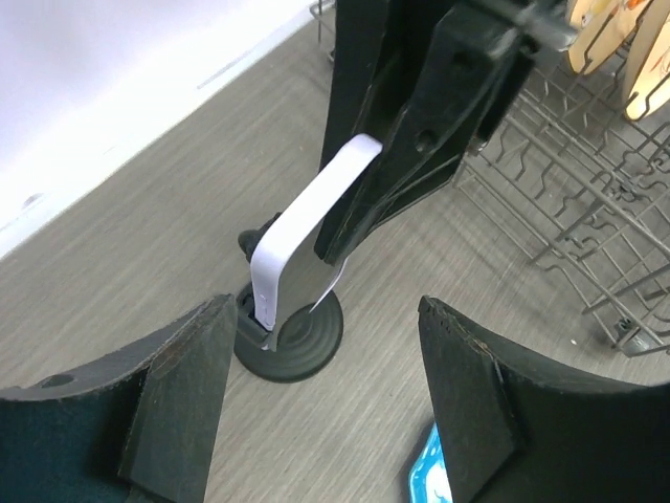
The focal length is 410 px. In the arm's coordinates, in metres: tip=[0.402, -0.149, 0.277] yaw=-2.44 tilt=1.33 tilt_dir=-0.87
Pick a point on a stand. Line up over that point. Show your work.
Stand: at (295, 340)
Spot straight below the gripper: (331, 396)
Gap right in the picture ~ -0.034 m
Gap up in the picture ~ 0.050 m
Picture right, in the arm's axes = (cos(yaw), sin(yaw)) = (cos(-2.44), sin(-2.44)) = (-0.764, -0.645)
Picture up, in the arm's axes = (-sin(yaw), cos(yaw)) = (0.645, -0.764)
Move = gap right * picture right + gap up * picture up = -0.034 * (-0.764, -0.645) + 0.050 * (0.645, -0.764) = (0.058, -0.016) m
Goal = tip + move = (0.402, -0.149) + (0.058, -0.016) = (0.460, -0.165) m
Length of the move = sqrt(0.058**2 + (-0.016)**2) = 0.060 m
Lined up before moving (within 0.02 m)? 0.060 >= 0.02, so no
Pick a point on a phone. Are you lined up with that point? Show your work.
Phone: at (305, 224)
Spot straight below the gripper: (331, 396)
Gap right in the picture ~ -0.006 m
Gap up in the picture ~ 0.022 m
Picture right, in the arm's axes = (cos(yaw), sin(yaw)) = (cos(-2.44), sin(-2.44)) = (-0.764, -0.645)
Picture up, in the arm's axes = (-sin(yaw), cos(yaw)) = (0.645, -0.764)
Move = gap right * picture right + gap up * picture up = -0.006 * (-0.764, -0.645) + 0.022 * (0.645, -0.764) = (0.019, -0.013) m
Goal = tip + move = (0.402, -0.149) + (0.019, -0.013) = (0.421, -0.162) m
Length of the move = sqrt(0.019**2 + (-0.013)**2) = 0.023 m
Lined up (within 0.02 m)? 0.023 >= 0.02, so no
